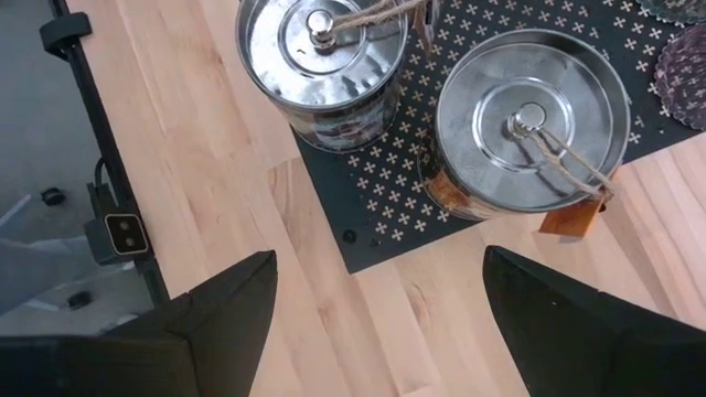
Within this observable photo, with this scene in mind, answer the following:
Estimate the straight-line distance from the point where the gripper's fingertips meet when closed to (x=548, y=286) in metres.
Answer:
0.046

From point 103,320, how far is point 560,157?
1575 mm

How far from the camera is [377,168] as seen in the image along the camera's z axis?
0.239 meters

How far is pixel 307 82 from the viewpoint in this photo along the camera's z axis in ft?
0.522

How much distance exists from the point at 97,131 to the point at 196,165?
12.9 cm

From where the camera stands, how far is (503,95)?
0.152 m

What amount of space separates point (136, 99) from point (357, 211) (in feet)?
1.069

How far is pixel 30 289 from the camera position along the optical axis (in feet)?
4.296

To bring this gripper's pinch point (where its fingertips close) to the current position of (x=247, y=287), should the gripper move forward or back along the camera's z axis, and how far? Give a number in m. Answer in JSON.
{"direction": "back", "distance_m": 0.029}

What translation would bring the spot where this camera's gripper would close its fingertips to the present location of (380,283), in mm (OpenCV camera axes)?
(20, 68, 260)

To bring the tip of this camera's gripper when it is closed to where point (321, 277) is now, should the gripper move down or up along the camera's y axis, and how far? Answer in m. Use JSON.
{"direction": "down", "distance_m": 0.062}

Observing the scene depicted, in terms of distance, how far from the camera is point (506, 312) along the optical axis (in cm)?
9.3

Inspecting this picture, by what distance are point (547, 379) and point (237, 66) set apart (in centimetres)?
40.8

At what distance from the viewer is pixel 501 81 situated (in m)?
0.152

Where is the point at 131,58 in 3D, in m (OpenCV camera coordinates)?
(-0.253, -0.164, 0.410)

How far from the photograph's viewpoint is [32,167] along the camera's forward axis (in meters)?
1.334

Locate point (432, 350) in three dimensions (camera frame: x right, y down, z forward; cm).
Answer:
(8.4, 15.2, 36.1)

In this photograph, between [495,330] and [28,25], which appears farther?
[28,25]

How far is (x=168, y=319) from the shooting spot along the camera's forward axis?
6.3cm

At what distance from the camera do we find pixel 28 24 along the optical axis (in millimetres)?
1370

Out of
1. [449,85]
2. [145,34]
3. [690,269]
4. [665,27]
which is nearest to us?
[449,85]

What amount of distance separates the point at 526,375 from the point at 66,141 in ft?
5.530

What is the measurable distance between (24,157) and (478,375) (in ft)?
5.620

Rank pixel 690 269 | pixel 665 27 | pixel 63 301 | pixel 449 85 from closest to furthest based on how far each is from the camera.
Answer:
pixel 449 85, pixel 665 27, pixel 690 269, pixel 63 301

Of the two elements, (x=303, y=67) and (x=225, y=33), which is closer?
(x=303, y=67)

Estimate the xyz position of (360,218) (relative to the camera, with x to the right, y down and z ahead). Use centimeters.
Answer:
(0.7, 1.2, 23.9)

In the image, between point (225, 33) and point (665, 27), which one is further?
point (225, 33)
